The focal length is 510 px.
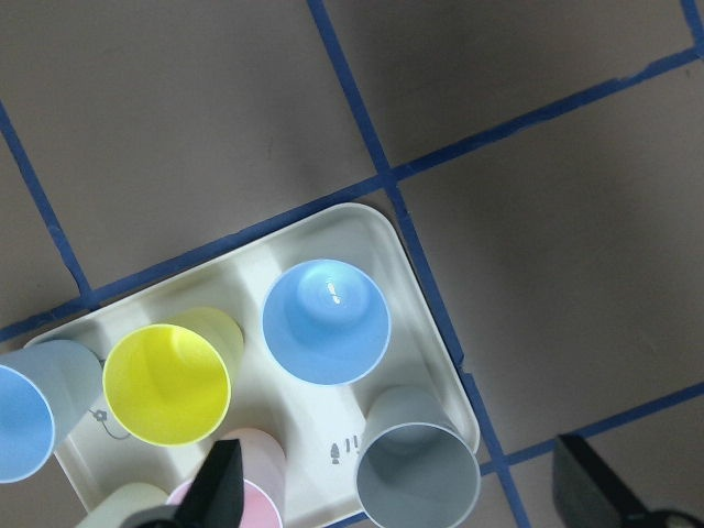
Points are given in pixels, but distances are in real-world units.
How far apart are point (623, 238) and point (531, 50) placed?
150mm

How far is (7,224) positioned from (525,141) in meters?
0.380

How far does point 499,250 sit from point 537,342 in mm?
77

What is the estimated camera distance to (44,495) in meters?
0.399

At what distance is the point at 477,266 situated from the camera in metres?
0.377

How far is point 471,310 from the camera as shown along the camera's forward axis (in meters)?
0.382

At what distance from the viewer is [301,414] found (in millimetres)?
389

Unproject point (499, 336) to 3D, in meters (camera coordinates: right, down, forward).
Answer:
(0.109, 0.053, 0.385)

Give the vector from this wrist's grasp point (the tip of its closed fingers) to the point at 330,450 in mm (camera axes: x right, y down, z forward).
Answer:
(-31, 85, 233)

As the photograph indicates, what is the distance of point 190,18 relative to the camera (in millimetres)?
350

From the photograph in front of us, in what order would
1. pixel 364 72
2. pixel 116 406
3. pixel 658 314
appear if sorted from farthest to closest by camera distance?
pixel 658 314 > pixel 364 72 > pixel 116 406

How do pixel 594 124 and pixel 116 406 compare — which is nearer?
pixel 116 406

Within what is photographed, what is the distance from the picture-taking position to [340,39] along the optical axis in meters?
0.353

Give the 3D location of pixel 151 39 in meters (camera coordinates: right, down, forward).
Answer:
(-0.141, -0.157, 0.352)

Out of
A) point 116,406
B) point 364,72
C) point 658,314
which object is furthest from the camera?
point 658,314

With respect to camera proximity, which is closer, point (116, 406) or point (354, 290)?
point (116, 406)

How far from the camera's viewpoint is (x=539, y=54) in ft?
1.162

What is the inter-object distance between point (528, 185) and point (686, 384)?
19.9 centimetres

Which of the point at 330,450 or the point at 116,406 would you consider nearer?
the point at 116,406

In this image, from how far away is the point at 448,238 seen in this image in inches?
14.71

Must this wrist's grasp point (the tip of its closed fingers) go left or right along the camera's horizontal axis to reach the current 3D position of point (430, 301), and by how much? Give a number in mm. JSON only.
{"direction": "right", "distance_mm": 44}

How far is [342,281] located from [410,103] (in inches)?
5.29

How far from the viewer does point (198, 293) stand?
376 millimetres

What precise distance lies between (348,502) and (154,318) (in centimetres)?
20.5

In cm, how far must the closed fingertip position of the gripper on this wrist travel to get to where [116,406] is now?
20.8

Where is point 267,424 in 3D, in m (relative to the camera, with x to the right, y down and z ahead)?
(-0.067, 0.121, 0.390)

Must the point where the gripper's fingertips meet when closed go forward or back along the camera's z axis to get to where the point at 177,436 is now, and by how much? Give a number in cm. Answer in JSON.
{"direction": "forward", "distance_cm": 14.7}
